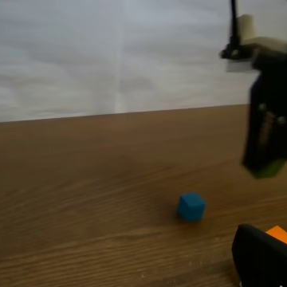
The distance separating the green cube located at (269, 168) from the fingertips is 23.2 centimetres.
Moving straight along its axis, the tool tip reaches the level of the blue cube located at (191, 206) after 21.2 centimetres.
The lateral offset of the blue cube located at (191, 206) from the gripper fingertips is 10.3 centimetres right.
